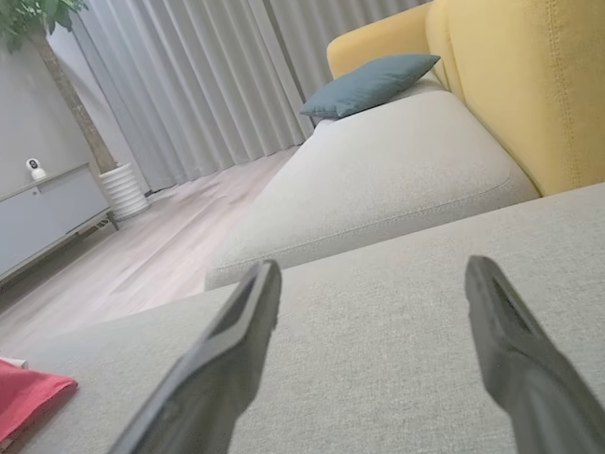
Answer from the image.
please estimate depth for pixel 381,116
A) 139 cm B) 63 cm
A
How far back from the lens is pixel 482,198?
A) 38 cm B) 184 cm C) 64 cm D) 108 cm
C
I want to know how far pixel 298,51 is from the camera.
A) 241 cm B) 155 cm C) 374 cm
C
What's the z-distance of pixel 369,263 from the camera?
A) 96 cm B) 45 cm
B
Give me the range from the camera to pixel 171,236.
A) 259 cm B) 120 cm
A
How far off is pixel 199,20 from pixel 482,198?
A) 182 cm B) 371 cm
B
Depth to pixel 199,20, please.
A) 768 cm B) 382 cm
B
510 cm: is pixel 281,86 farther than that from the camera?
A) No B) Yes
A
